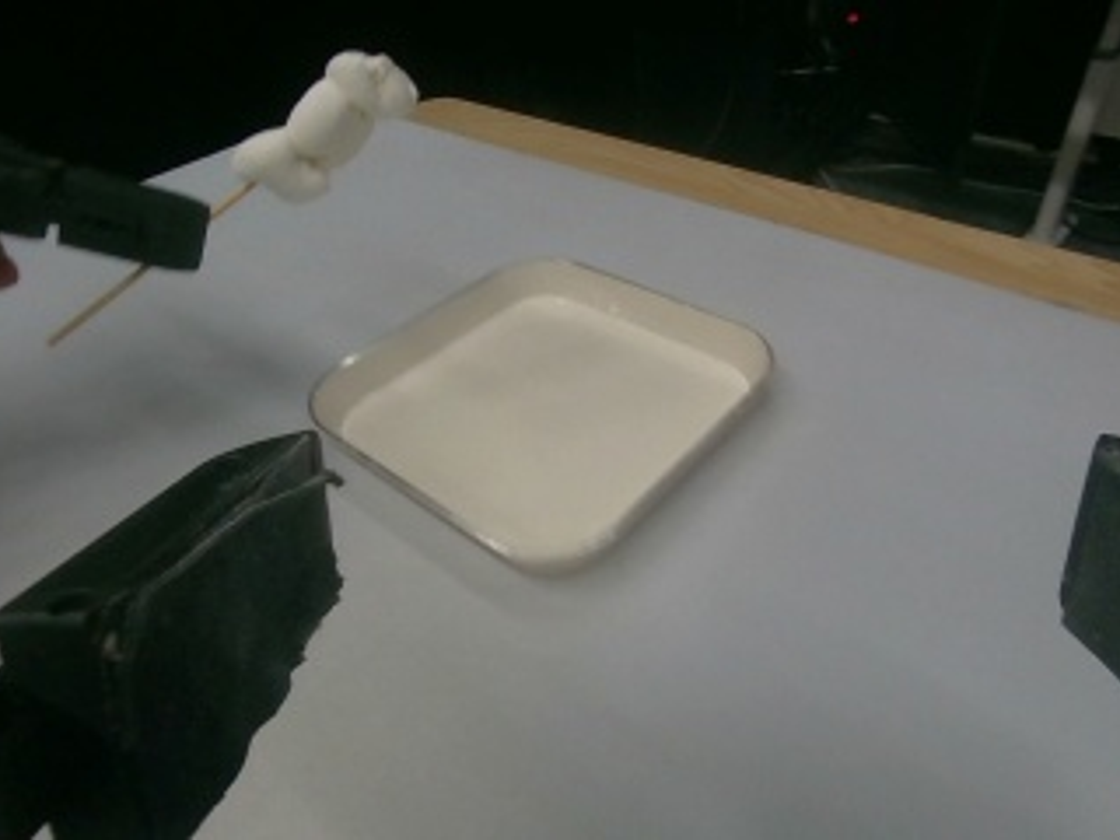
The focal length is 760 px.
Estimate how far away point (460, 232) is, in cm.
44.7
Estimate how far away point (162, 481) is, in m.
0.298
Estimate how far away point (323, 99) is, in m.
0.244
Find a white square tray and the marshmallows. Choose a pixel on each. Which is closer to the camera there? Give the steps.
White square tray: at (551, 411), depth ~ 31.6 cm
Marshmallows: at (323, 120), depth ~ 24.5 cm
Comparison: 24.5 < 31.6
Closer to the camera: marshmallows
